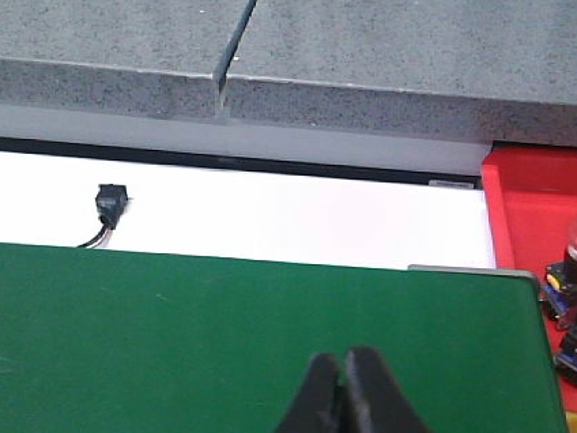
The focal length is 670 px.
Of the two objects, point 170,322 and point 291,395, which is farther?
point 170,322

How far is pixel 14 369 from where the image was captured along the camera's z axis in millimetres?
349

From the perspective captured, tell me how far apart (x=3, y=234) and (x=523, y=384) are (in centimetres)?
39.3

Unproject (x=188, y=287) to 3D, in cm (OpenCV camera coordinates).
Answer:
(-5.7, 4.1, 38.8)

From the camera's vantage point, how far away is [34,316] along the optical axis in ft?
1.228

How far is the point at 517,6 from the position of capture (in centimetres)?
62.7

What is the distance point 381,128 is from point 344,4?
0.517 ft

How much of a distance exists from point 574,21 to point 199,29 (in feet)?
1.112

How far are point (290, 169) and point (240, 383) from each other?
0.928 feet

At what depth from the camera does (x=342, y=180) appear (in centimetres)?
57.8

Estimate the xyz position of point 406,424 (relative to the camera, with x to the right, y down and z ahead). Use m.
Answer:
(0.015, 0.027, 0.087)

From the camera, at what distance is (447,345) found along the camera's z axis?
0.357 meters

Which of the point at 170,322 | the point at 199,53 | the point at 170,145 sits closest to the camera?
the point at 170,322

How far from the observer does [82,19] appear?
1.917 feet

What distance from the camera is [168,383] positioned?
341 mm

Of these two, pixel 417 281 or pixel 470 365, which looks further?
pixel 417 281

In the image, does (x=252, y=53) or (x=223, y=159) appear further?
(x=223, y=159)

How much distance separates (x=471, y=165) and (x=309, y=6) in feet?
0.688

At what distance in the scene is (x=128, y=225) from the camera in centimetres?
53.5

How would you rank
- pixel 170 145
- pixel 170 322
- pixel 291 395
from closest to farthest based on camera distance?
pixel 291 395
pixel 170 322
pixel 170 145

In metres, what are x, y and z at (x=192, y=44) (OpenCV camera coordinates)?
(-0.077, -0.140, 0.555)

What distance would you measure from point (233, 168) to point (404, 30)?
0.632 feet

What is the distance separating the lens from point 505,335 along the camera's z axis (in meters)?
0.361
